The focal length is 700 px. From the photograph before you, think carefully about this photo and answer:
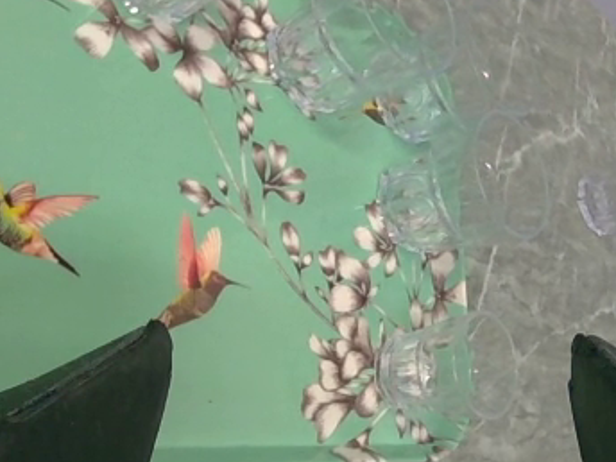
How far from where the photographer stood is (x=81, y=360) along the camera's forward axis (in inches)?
5.03

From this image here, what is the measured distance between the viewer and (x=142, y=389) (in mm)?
139

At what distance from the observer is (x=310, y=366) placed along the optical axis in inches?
15.99

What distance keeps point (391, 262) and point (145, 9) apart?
214 millimetres

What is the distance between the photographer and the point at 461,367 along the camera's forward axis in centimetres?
46.9

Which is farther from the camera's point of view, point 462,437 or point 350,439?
point 462,437

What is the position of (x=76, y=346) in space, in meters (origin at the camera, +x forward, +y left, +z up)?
(0.323, 0.102, -0.052)

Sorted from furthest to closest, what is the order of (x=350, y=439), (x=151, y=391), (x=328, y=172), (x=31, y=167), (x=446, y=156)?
(x=446, y=156) > (x=328, y=172) > (x=350, y=439) > (x=31, y=167) > (x=151, y=391)

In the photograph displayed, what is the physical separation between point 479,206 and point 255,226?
9.22 inches

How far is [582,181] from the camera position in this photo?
0.699 metres

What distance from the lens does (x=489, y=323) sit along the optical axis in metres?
0.537

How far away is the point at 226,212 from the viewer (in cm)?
39.2

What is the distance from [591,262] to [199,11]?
45.7 cm

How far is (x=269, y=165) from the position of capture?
16.53 inches

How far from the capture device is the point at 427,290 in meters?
0.489

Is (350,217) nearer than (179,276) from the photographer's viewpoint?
No

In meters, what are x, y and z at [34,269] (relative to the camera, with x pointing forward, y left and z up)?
(0.320, 0.117, -0.017)

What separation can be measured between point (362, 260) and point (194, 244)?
0.404ft

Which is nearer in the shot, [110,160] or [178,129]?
[110,160]

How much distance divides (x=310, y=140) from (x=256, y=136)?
0.139 feet

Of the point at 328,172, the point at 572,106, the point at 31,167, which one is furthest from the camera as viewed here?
the point at 572,106

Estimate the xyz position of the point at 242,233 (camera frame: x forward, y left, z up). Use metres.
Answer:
(0.396, 0.035, -0.002)

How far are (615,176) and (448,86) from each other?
321mm
